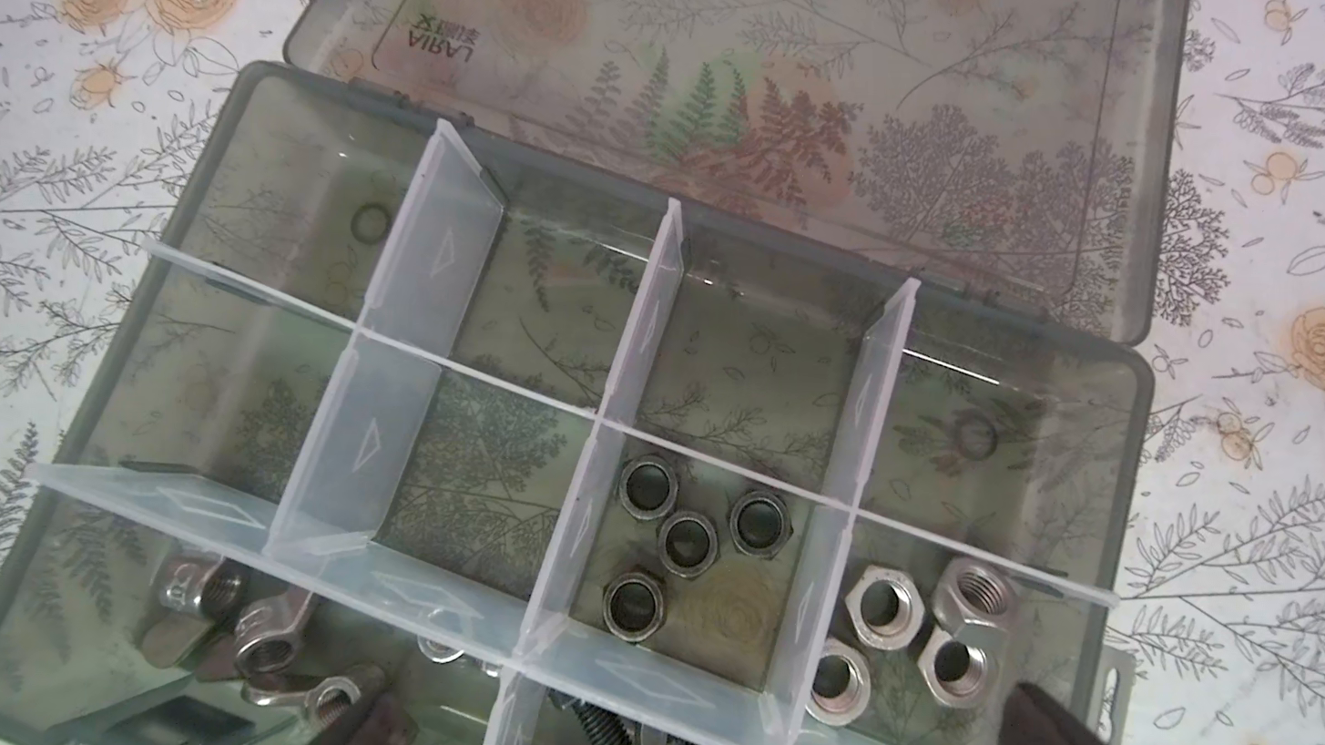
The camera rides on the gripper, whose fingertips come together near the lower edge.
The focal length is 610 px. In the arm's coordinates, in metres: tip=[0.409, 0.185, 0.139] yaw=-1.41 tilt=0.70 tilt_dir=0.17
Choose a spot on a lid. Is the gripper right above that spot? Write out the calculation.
Lid: at (861, 42)
Going straight down, the gripper lands at: (708, 622)
Offset right in the image ≈ 0.062 m
Offset up in the image ≈ 0.212 m
Image right, in the arm's axes = (cos(yaw), sin(yaw)) = (cos(-1.41), sin(-1.41)) = (0.160, -0.987)
Image up, in the arm's axes = (-sin(yaw), cos(yaw)) = (0.987, 0.160)
Move = offset right × image right + offset up × image up = 0.062 × (0.160, -0.987) + 0.212 × (0.987, 0.160) = (0.219, -0.027) m
Goal = tip + move = (0.409, 0.185) + (0.219, -0.027) = (0.628, 0.158) m
Length of the move = √(0.219² + (-0.027)²) = 0.221 m
Lined up (within 0.02 m)? 0.221 ≥ 0.02, so no
